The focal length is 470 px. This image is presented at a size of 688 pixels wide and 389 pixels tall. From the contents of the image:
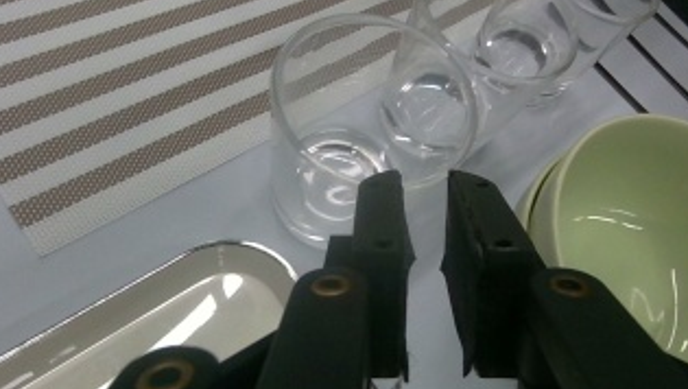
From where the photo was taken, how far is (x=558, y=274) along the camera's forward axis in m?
0.071

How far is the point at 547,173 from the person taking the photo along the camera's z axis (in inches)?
7.56

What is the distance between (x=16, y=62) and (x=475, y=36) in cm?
25.4

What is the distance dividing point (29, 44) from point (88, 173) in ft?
0.249

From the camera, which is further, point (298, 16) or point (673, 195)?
point (298, 16)

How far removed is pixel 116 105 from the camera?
0.231 m

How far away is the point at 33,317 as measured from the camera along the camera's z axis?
19.0 centimetres

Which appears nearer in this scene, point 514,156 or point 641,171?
point 641,171

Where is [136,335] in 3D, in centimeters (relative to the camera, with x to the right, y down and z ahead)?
(-8.1, 5.5, 19.3)

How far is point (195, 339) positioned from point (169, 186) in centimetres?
7.0

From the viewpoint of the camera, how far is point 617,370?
53 millimetres

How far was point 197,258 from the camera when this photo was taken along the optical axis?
0.633 ft

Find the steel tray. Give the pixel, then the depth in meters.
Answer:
(149, 328), 0.194 meters

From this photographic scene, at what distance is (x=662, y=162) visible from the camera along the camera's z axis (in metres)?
0.198

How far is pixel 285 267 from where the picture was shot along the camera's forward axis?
0.193m

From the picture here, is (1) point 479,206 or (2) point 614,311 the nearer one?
(2) point 614,311

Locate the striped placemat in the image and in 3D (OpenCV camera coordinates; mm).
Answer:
(101, 51), at (-120, -71, 241)

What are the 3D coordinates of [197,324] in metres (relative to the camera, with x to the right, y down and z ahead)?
(-0.059, 0.053, 0.198)

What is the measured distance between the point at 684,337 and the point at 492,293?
18.9cm
